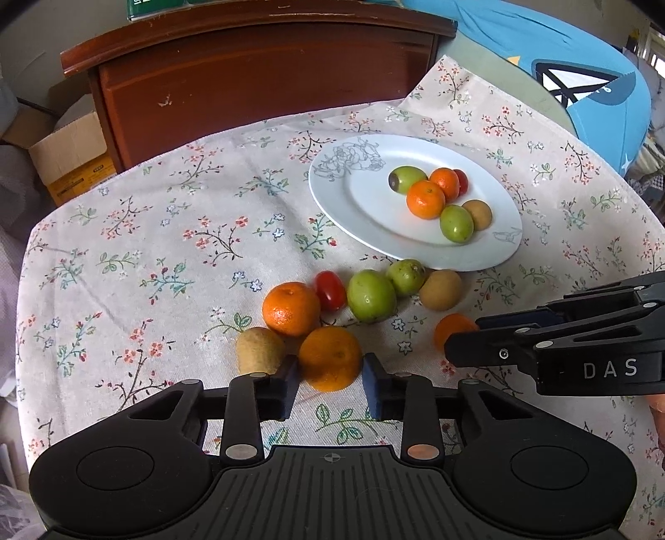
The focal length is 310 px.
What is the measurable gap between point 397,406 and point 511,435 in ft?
0.155

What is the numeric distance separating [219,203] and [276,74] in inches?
6.87

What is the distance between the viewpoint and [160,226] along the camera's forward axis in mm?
233

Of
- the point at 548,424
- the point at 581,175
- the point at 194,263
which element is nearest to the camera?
the point at 548,424

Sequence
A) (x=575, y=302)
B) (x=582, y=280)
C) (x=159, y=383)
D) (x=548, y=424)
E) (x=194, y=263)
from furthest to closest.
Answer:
(x=582, y=280) > (x=194, y=263) > (x=159, y=383) > (x=575, y=302) > (x=548, y=424)

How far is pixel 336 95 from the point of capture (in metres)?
0.350

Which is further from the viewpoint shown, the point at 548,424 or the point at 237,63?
the point at 237,63

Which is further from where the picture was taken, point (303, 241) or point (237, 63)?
point (237, 63)

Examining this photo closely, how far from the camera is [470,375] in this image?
175mm

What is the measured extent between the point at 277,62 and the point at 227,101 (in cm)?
7.0

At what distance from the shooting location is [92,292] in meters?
0.188

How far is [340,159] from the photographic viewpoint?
0.287 m

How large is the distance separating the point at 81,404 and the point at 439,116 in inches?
20.62

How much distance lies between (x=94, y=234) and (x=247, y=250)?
16.1 cm

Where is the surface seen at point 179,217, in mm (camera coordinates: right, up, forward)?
(-133, 60, 241)

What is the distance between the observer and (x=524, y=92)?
0.285 m

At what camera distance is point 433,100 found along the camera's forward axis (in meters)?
0.380

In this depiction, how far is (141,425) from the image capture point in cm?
6.3

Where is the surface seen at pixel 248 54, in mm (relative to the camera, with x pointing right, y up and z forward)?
(-89, 244, 250)

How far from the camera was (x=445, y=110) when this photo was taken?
387 mm

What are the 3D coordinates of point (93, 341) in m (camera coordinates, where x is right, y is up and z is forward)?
(-0.165, -0.038, 0.165)

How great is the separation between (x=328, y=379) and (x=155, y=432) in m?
0.091

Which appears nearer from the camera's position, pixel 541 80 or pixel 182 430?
pixel 182 430
